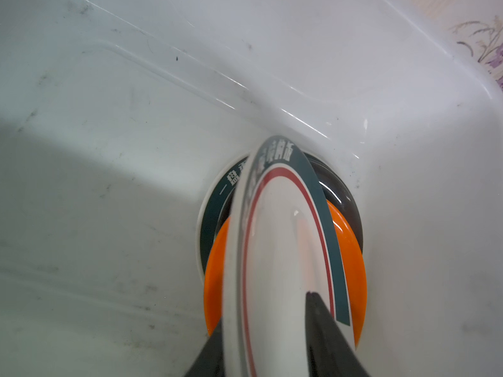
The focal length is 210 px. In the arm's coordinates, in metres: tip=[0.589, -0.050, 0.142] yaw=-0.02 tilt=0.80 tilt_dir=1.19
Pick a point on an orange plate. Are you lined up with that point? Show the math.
Orange plate: at (348, 242)
Going straight down, the gripper lands at: (230, 275)
Error right in the image: about 0.080 m
Error up in the image: about 0.028 m
Image right, in the arm's axes = (cos(yaw), sin(yaw)) = (cos(-0.02), sin(-0.02)) = (1.000, -0.020)
Image up, in the arm's axes = (-sin(yaw), cos(yaw)) = (0.020, 1.000)
Move = error right * image right + error up * image up = 0.080 * (1.000, -0.020) + 0.028 * (0.020, 1.000) = (0.081, 0.026) m
Target = tip + move = (0.589, -0.050) + (0.081, 0.026) = (0.670, -0.024) m
Length of the move = sqrt(0.081^2 + 0.026^2) = 0.085 m
Lined up (within 0.02 m)? 0.085 >= 0.02, so no
